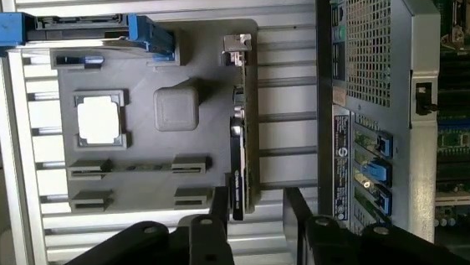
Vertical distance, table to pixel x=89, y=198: 0.025m
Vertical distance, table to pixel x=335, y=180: 0.018m
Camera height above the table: 0.366m
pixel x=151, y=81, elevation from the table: 0.000m
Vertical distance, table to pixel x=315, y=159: 0.000m
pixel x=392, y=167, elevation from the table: 0.149m
